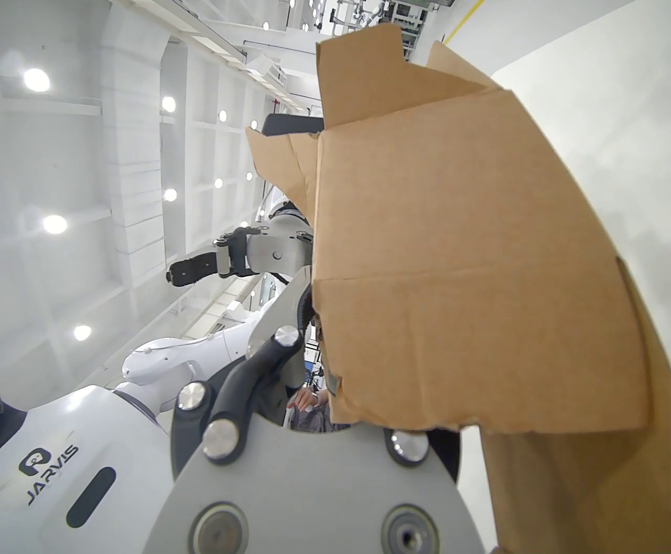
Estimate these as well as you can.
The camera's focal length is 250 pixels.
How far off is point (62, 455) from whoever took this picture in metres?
The camera sees point (62, 455) at a depth of 0.27 m.
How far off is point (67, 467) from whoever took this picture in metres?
The camera sees point (67, 467) at a depth of 0.26 m.
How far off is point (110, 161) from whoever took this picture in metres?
The camera sees point (110, 161) at a depth of 3.70 m.
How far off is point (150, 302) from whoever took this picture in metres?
The camera sees point (150, 302) at a depth of 4.83 m.
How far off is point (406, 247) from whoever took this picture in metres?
The camera sees point (406, 247) at a depth of 0.07 m.
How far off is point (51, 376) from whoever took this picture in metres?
The camera sees point (51, 376) at a depth of 3.27 m.
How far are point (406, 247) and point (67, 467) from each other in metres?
From point (406, 247) to point (67, 467) it is 0.45 m.
